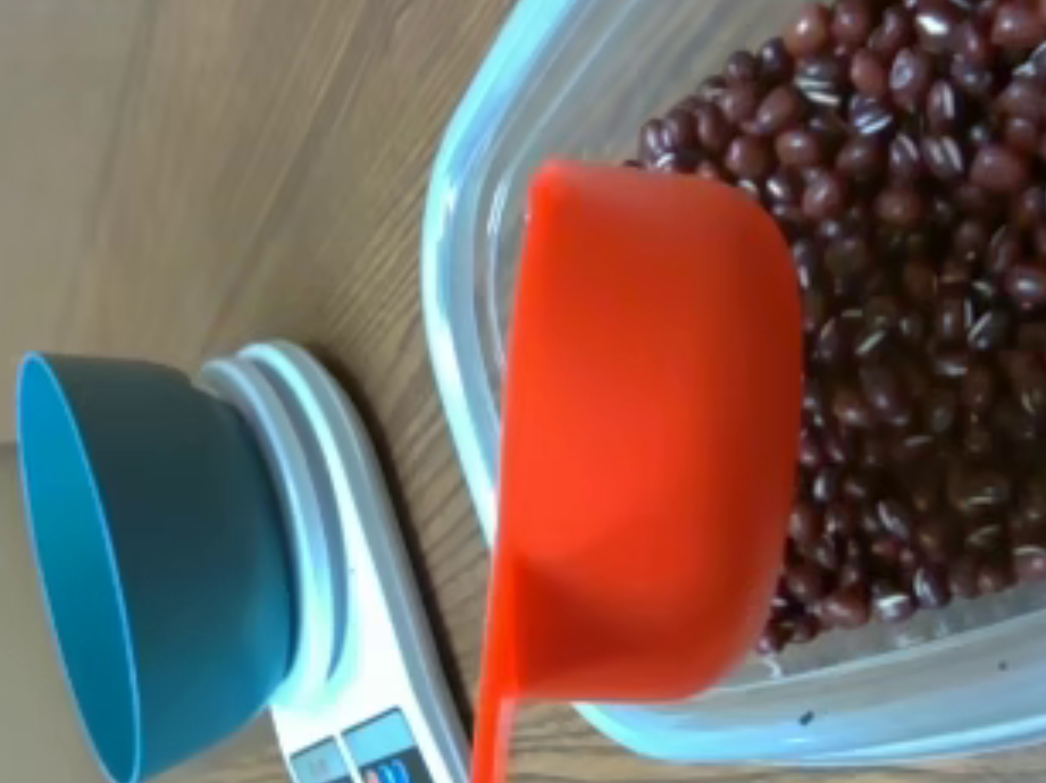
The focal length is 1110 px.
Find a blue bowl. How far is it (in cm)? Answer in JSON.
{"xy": [144, 478], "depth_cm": 35.4}
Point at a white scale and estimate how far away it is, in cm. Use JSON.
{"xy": [366, 716], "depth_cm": 40.8}
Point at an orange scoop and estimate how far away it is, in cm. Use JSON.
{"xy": [652, 362], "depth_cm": 9.9}
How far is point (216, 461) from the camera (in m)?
0.374
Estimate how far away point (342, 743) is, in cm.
43.6
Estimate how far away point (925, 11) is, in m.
0.151
